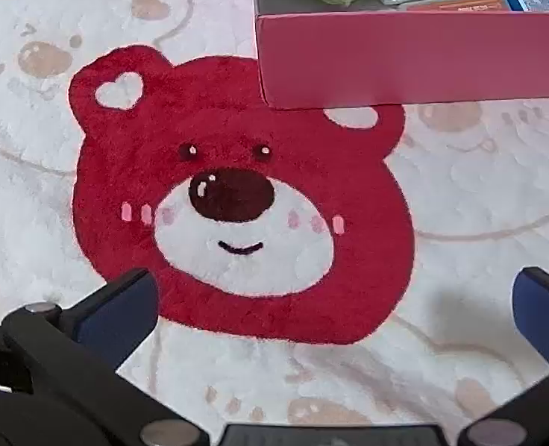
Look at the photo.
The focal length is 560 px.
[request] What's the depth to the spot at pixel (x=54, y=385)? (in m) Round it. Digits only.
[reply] 0.08
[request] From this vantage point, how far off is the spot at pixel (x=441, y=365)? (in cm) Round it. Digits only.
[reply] 32
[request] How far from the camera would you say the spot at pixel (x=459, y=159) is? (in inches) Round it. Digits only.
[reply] 14
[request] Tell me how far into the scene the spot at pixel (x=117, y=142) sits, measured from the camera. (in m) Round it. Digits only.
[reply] 0.38
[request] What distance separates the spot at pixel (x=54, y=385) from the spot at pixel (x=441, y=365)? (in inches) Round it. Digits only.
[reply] 11
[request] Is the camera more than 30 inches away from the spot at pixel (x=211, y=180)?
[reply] no
